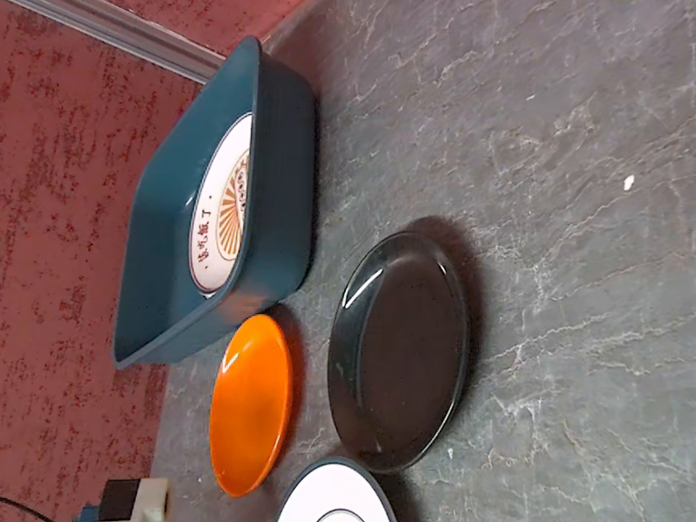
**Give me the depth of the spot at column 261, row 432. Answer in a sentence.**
The spot at column 261, row 432 is at a depth of 55.0 centimetres.

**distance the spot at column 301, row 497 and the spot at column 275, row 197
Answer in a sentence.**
The spot at column 275, row 197 lies at a distance from the spot at column 301, row 497 of about 22.8 centimetres.

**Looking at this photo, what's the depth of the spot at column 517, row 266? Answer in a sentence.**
Along the camera's viewing axis, the spot at column 517, row 266 is 33.7 centimetres out.

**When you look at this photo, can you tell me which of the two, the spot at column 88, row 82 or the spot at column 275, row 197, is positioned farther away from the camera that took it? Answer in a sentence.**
Checking the spot at column 88, row 82 against the spot at column 275, row 197, the farther from the camera turns out to be the spot at column 88, row 82.

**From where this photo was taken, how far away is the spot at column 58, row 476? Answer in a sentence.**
The spot at column 58, row 476 sits 78.7 centimetres from the camera.

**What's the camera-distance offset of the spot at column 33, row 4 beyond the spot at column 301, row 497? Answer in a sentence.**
From the viewpoint, the spot at column 33, row 4 is farther than the spot at column 301, row 497 by approximately 35.2 centimetres.

